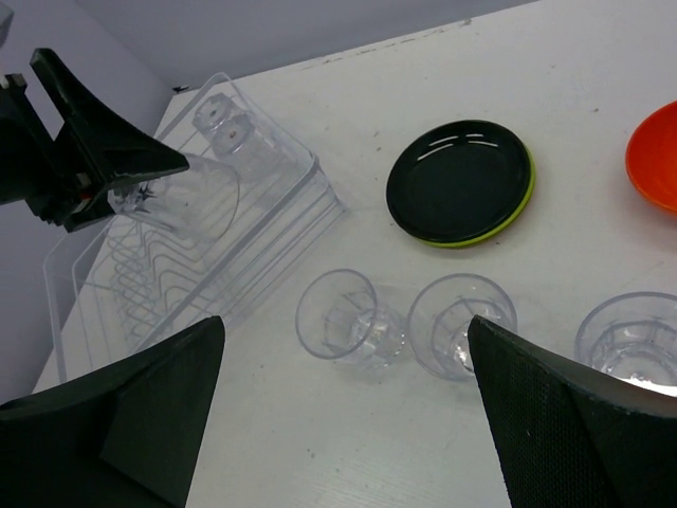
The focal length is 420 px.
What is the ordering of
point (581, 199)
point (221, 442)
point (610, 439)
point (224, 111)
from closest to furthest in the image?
point (610, 439) → point (581, 199) → point (221, 442) → point (224, 111)

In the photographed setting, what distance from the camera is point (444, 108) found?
1.686 feet

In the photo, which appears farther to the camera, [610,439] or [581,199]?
[581,199]

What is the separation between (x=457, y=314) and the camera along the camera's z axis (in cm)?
40.2

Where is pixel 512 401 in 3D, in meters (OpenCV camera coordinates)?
(0.043, 0.037, 0.108)

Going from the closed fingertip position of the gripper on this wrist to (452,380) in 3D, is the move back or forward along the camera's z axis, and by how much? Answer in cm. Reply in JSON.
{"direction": "forward", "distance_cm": 22.8}

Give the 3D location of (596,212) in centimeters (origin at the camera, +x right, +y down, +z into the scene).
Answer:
(22.8, -4.4, 37.8)

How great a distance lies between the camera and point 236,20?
27.38 inches

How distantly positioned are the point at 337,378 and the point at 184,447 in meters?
0.338

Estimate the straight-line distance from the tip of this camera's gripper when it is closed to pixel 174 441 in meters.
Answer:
0.068

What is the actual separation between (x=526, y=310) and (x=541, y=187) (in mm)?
128

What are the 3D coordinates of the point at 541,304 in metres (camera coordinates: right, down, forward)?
(0.174, 0.039, 0.371)

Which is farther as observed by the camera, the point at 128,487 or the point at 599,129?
the point at 599,129

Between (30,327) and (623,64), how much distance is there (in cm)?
96.2

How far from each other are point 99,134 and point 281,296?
0.927 feet

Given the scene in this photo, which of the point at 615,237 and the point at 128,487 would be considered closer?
the point at 128,487

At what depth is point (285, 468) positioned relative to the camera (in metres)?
0.427

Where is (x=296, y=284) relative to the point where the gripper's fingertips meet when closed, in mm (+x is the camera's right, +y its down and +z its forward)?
(-61, 11, 370)

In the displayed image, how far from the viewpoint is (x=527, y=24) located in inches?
19.76

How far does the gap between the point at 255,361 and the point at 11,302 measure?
1.693 ft

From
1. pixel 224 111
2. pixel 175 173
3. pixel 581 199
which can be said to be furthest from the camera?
pixel 224 111

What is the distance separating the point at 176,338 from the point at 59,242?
0.820 metres

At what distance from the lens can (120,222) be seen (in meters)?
0.795

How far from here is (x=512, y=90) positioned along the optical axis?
474 millimetres

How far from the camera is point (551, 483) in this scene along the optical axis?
0.287ft

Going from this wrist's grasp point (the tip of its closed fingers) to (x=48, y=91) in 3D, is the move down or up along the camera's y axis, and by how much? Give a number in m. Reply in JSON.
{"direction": "up", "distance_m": 0.135}

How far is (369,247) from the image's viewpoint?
487 mm
